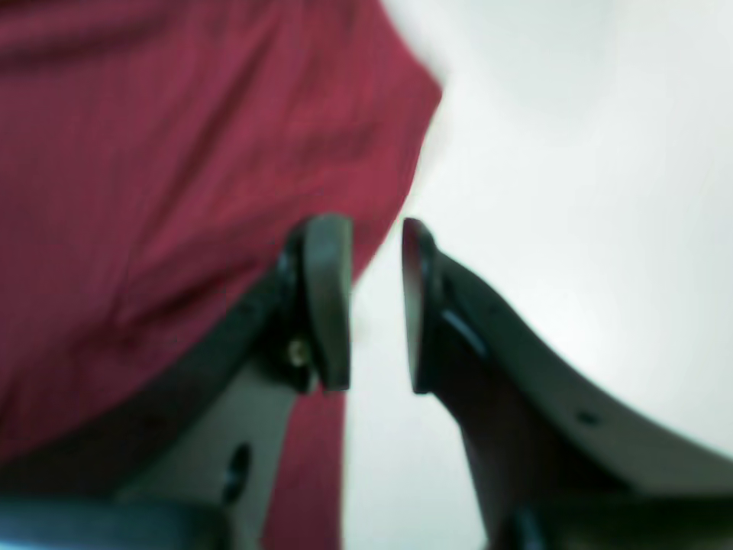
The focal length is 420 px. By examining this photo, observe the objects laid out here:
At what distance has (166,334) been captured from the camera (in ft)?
0.649

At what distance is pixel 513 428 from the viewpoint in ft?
0.210

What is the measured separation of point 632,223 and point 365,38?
194mm

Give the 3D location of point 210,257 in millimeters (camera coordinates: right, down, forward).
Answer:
(-76, -8, 205)

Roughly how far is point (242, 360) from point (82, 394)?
0.165 metres

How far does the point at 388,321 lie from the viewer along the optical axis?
0.703ft

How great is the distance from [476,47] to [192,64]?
0.170 meters

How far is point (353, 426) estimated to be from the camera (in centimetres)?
20.3

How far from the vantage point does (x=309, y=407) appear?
20.2cm

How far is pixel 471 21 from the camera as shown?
26.5 centimetres

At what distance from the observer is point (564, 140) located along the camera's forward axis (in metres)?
0.250

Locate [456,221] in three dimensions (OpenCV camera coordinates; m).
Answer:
(0.050, -0.030, 0.230)

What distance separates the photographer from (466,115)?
24.6 centimetres

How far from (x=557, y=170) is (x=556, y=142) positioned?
19 millimetres

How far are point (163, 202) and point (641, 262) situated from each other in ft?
0.872

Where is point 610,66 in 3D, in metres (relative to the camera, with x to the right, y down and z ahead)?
(0.159, -0.136, 0.268)

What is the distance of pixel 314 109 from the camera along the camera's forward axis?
0.239 metres

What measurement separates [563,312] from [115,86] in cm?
27.4
